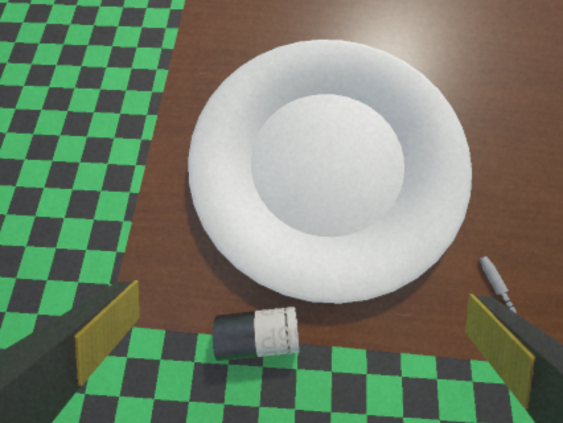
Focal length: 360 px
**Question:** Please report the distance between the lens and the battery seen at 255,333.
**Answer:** Close to 22.0 centimetres.

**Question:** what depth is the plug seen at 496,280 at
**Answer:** Its depth is about 23.9 centimetres.

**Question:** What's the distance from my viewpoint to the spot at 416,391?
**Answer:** The depth is 23.3 centimetres.

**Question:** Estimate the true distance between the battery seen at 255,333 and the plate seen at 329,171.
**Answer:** approx 12.2 centimetres

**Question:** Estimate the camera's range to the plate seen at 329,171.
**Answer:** The camera is 26.4 centimetres from the plate seen at 329,171.

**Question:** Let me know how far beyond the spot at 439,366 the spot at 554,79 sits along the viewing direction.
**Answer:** Depth difference is 4.4 centimetres.

